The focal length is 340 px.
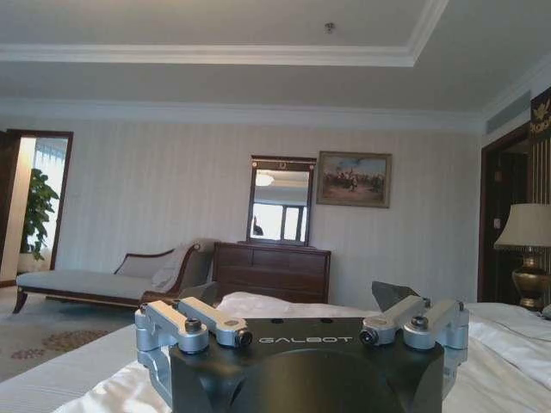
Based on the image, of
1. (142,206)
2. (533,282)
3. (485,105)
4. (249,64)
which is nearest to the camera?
(533,282)

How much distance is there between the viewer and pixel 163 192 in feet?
13.124

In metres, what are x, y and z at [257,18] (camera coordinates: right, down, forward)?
(-0.142, -1.471, 2.575)

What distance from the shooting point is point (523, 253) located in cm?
234.8

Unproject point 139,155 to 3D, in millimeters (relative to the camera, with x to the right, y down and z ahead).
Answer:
(-1647, -670, 4078)

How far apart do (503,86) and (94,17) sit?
11.752 ft

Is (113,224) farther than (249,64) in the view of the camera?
Yes

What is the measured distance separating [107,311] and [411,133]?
3.845m

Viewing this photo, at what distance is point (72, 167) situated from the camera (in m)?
4.158

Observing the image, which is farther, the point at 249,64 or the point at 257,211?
the point at 257,211

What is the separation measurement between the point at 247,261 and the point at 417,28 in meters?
2.449

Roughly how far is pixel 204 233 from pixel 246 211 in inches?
21.75

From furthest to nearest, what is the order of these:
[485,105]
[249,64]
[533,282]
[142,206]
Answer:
[142,206], [485,105], [249,64], [533,282]

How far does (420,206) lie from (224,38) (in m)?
2.583

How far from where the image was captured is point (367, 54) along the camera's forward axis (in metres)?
2.862

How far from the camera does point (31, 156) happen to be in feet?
14.991

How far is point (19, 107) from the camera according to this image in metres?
4.331

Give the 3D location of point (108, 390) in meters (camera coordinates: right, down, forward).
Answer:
(-0.325, 0.347, 0.649)

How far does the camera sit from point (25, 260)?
4794 millimetres

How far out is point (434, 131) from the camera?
3.717 meters

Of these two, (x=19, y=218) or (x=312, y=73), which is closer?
(x=312, y=73)

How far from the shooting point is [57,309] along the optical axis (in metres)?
3.575

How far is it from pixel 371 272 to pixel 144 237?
8.595 feet
